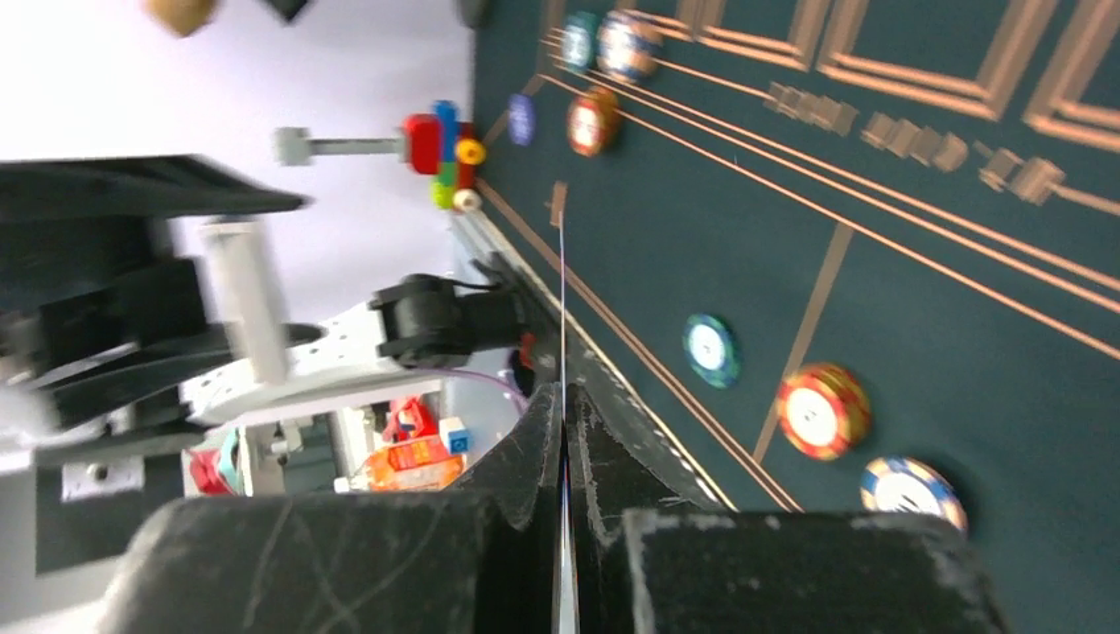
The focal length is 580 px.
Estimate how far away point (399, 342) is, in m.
0.535
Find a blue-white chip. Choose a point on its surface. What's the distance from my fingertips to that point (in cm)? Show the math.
Where the fingertips would meet: pixel (563, 426), depth ~ 14.8 cm
Blue-white chip: pixel (709, 342), depth ~ 34.6 cm
Forward = object depth - fingertip depth = 34.6 - 14.8 = 19.8 cm
Right of the fingertips ~ 8.6 cm
Down from the fingertips ~ -1.5 cm
Distance = sqrt(forward**2 + right**2 + down**2) = sqrt(19.8**2 + 8.6**2 + (-1.5)**2) = 21.6 cm
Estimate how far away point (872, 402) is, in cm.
25.8
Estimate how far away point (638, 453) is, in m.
0.453
